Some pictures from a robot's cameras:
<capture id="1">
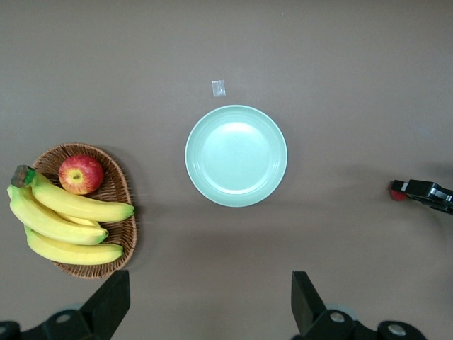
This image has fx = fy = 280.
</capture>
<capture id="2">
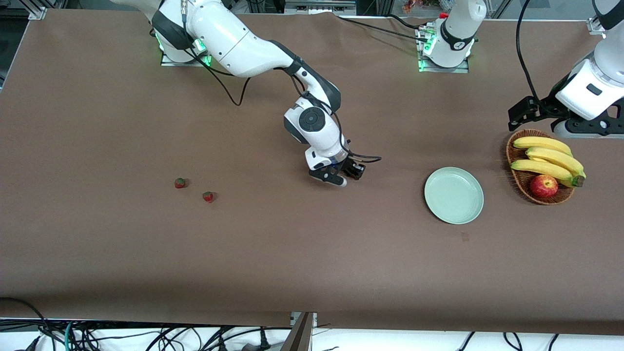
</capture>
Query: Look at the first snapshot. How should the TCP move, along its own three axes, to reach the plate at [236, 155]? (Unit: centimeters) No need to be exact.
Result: Right 3 cm, up 6 cm, forward 39 cm
